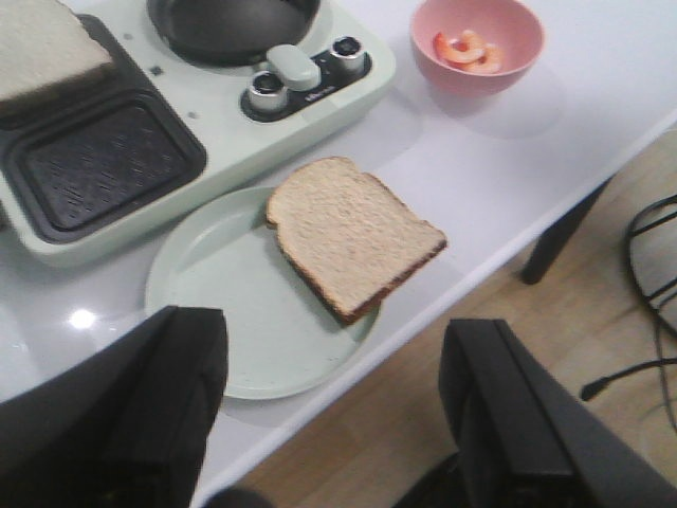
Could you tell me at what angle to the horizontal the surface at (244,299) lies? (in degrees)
about 4°
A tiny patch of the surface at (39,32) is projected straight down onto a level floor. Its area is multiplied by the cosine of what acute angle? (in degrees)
about 16°
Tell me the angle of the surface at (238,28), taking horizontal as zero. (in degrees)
about 5°
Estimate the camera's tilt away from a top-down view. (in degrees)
about 29°
